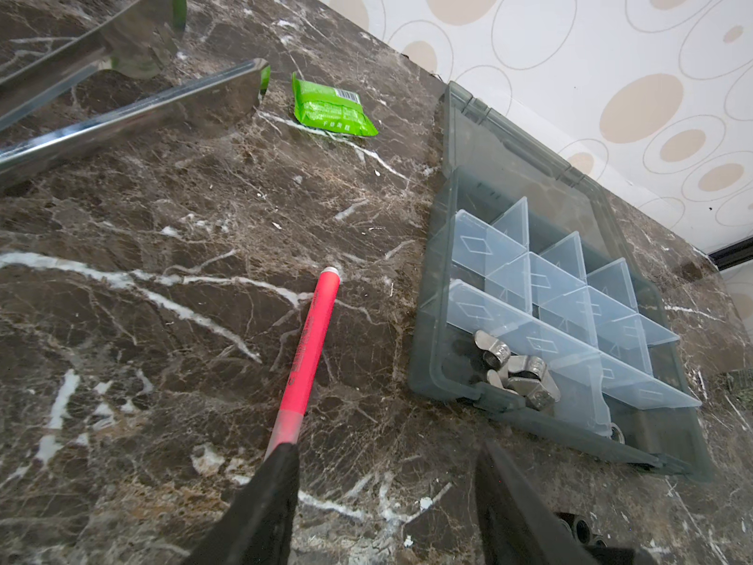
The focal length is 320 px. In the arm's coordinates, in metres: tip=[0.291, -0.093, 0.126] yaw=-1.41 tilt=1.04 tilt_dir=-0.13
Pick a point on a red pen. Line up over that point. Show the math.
Red pen: pixel (287, 428)
Going straight down, the gripper lands at: (293, 467)
Offset right in the image ~ -0.009 m
Offset up in the image ~ 0.019 m
Image right, in the arm's axes = (cos(yaw), sin(yaw)) = (cos(-1.41), sin(-1.41)) = (0.160, -0.987)
Image up, in the arm's axes = (-sin(yaw), cos(yaw)) = (0.987, 0.160)
Move = offset right * image right + offset up * image up = -0.009 * (0.160, -0.987) + 0.019 * (0.987, 0.160) = (0.017, 0.012) m
Goal = tip + move = (0.291, -0.093) + (0.017, 0.012) = (0.308, -0.081) m
Distance to move = sqrt(0.017**2 + 0.012**2) = 0.021 m
Lined up before the move (within 0.02 m)? 0.021 >= 0.02, so no
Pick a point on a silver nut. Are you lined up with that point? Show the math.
Silver nut: pixel (497, 351)
Going straight down, the gripper lands at: (293, 467)
Offset right in the image ~ 0.155 m
Offset up in the image ~ 0.080 m
Image right, in the arm's axes = (cos(yaw), sin(yaw)) = (cos(-1.41), sin(-1.41)) = (0.160, -0.987)
Image up, in the arm's axes = (-sin(yaw), cos(yaw)) = (0.987, 0.160)
Move = offset right * image right + offset up * image up = 0.155 * (0.160, -0.987) + 0.080 * (0.987, 0.160) = (0.104, -0.140) m
Goal = tip + move = (0.291, -0.093) + (0.104, -0.140) = (0.395, -0.233) m
Distance to move = sqrt(0.104**2 + (-0.140)**2) = 0.174 m
Lined up (within 0.02 m)? 0.174 >= 0.02, so no
